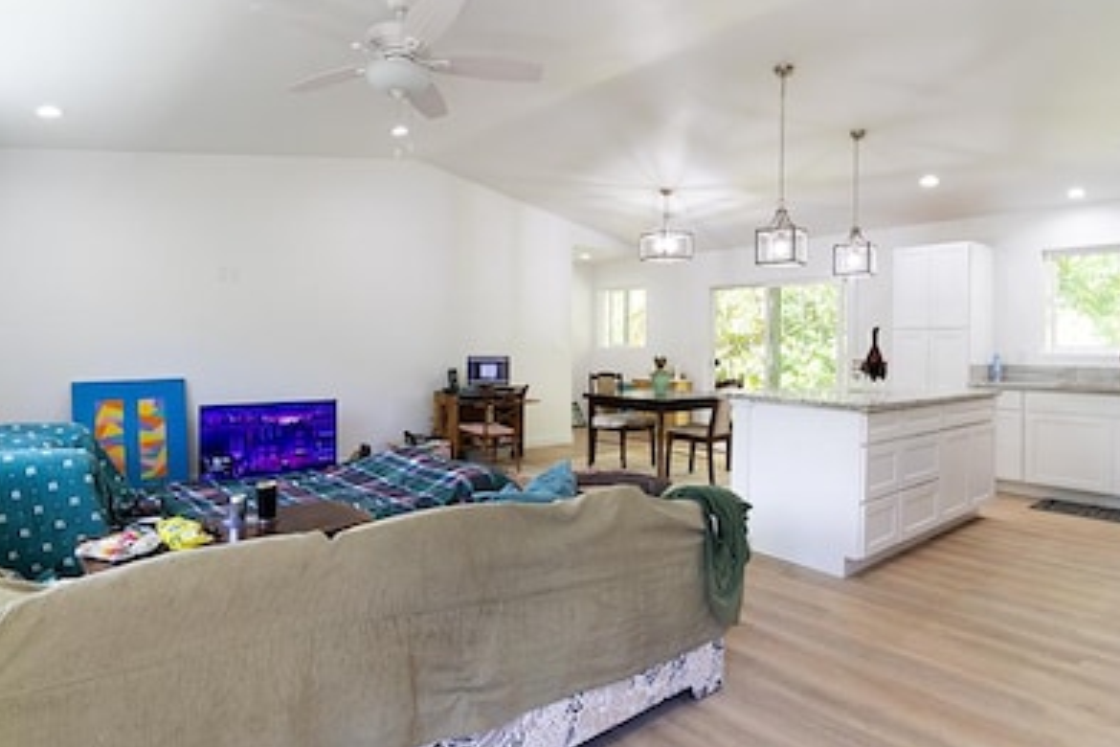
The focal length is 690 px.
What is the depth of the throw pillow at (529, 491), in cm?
254.4
